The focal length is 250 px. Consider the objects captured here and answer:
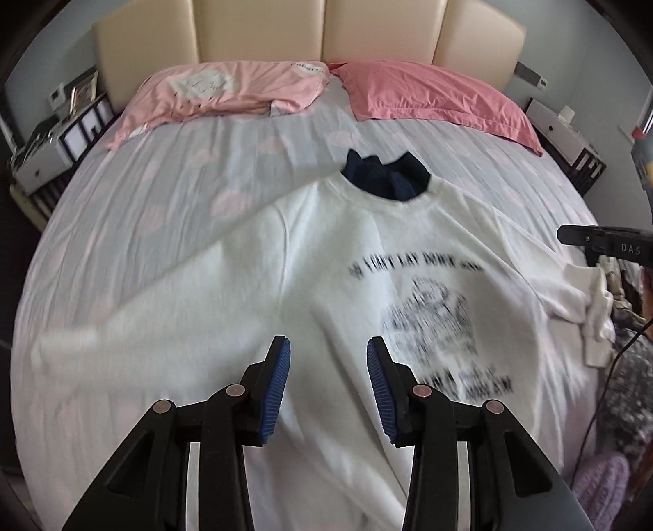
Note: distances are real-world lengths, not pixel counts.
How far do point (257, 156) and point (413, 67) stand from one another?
0.607 metres

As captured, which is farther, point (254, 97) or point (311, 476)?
point (254, 97)

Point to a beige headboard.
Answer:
(310,31)

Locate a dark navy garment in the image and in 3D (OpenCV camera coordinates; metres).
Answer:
(387,177), at (0.096, -0.140, 0.376)

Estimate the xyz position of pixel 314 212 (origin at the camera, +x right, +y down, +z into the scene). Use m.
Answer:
(-0.017, -0.080, 0.371)

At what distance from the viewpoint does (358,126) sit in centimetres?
52.5

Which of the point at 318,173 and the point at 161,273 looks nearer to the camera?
the point at 161,273

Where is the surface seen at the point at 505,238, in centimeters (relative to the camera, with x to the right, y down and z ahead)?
(29.9, -4.8, 34.4)

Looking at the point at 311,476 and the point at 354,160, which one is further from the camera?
the point at 354,160

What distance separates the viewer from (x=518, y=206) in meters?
0.434

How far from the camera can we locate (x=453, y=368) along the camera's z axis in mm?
259

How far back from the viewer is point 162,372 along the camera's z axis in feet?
0.777

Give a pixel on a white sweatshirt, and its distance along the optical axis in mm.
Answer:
[335,261], 321 mm

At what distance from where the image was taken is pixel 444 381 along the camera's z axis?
25.1cm

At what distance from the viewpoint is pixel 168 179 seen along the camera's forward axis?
40.7cm

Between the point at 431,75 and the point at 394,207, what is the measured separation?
58.5cm

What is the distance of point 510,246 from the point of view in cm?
33.8

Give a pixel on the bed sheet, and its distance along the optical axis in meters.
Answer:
[162,212], 0.362 meters

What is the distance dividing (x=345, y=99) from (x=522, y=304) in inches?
26.40

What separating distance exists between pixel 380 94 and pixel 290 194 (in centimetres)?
44.9

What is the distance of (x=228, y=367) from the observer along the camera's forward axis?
0.250m
